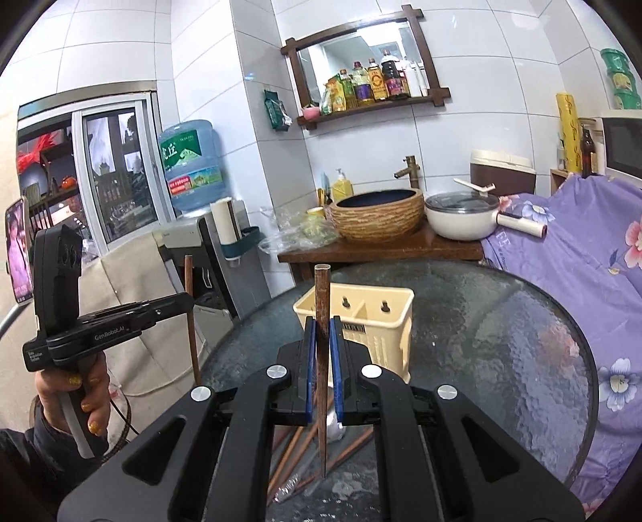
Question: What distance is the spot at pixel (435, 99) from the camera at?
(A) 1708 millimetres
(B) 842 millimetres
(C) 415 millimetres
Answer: (B) 842 millimetres

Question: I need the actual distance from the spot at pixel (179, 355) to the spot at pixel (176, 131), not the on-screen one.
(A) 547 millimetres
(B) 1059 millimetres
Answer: (B) 1059 millimetres

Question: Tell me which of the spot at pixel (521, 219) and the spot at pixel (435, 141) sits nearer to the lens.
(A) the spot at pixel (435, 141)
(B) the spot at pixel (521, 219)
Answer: (B) the spot at pixel (521, 219)

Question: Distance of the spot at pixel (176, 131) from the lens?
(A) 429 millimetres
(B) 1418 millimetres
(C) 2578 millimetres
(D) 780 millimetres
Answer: (D) 780 millimetres

